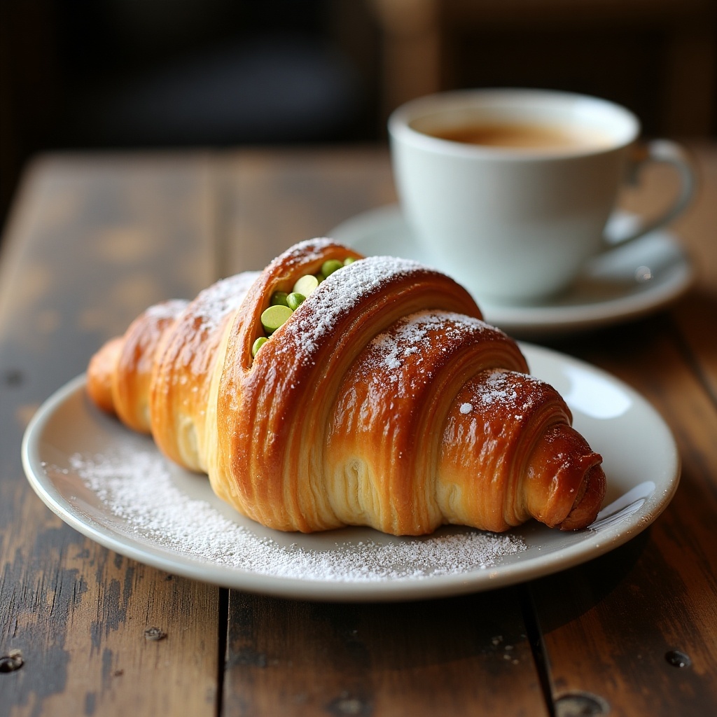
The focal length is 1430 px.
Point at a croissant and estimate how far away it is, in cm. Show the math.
Location: (353, 404)
Opposite edges: (106, 346), (600, 457)
Apparent size = sqrt((600 - 106)^2 + (457 - 346)^2) = 506 px
Physical size ≈ 14.7 cm
Distance = focal length * physical size / apparent size = 1430 * 14.7 / 506 = 41.5 cm
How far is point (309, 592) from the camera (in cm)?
37.8
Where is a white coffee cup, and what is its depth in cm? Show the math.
Location: (519, 183)
Opposite edges: (397, 188), (694, 179)
Apparent size = sqrt((694 - 397)^2 + (188 - 179)^2) = 297 px
Physical size ≈ 12.1 cm
Distance = focal length * physical size / apparent size = 1430 * 12.1 / 297 = 58.3 cm
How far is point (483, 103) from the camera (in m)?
0.654
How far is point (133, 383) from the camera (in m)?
0.464
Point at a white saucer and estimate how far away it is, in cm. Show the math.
Location: (578, 302)
Opposite edges: (328, 234), (681, 294)
Apparent size = sqrt((681 - 328)^2 + (294 - 234)^2) = 358 px
Physical size ≈ 15.0 cm
Distance = focal length * physical size / apparent size = 1430 * 15.0 / 358 = 59.9 cm
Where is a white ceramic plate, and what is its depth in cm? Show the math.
Location: (338, 561)
Opposite edges: (52, 505), (669, 496)
Apparent size = sqrt((669 - 52)^2 + (505 - 496)^2) = 617 px
Physical size ≈ 18.1 cm
Distance = focal length * physical size / apparent size = 1430 * 18.1 / 617 = 41.9 cm
